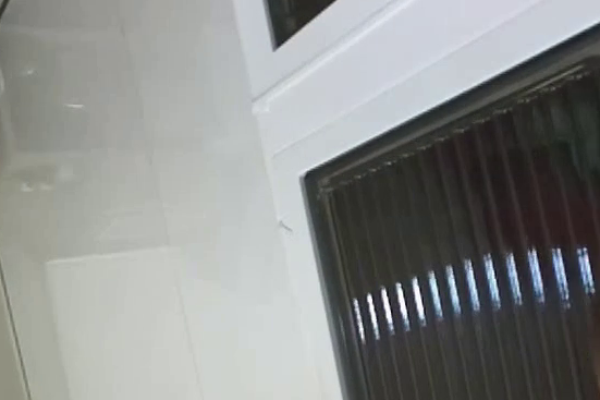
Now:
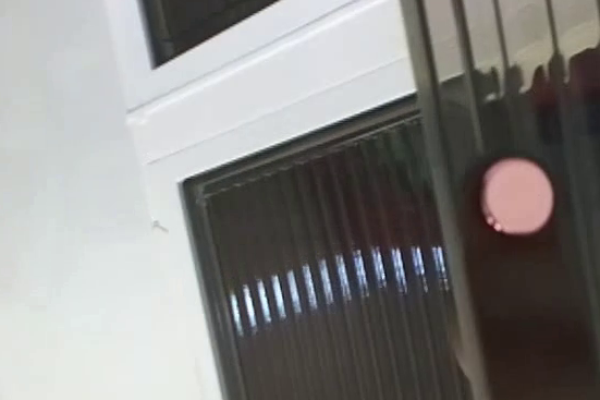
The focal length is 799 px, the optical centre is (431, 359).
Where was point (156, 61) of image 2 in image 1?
[277, 40]
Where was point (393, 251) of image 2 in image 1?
[526, 253]
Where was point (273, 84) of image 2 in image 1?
[393, 53]
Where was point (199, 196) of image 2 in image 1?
[321, 191]
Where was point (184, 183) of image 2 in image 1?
[306, 177]
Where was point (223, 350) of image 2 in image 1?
[345, 365]
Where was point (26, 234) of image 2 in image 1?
[222, 233]
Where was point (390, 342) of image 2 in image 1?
[522, 367]
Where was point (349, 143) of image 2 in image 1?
[475, 119]
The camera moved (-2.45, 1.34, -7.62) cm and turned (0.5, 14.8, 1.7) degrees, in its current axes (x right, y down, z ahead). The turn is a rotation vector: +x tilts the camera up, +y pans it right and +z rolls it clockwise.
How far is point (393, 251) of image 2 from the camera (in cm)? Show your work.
In image 1: (526, 253)
Lens distortion: small
Corrected for the turn = (526, 253) rotated by (-0.5, -14.8, -1.7) degrees = (315, 260)
Disparity in x = 315 - 393 = -78 px
Pixels from centre = 315 - 431 = -116 px
Depth = (focal length * move right - pixels from centre * move ahead) / disparity = (799 * (-2.45) - (-116) * (-7.62)) / (-78) = (-1957.55 - 883.92) / (-78) = -2841.47 / (-78) = 36.4 cm
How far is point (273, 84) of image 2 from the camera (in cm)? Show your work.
In image 1: (393, 53)
Lens distortion: small
Corrected for the turn = (393, 53) rotated by (-0.5, -14.8, -1.7) degrees = (170, 51)
Disparity in x = 170 - 273 = -103 px
Pixels from centre = 170 - 431 = -261 px
Depth = (focal length * move right - pixels from centre * move ahead) / disparity = (799 * (-2.45) - (-261) * (-7.62)) / (-103) = (-1957.55 - 1988.82) / (-103) = -3946.37 / (-103) = 38.3 cm
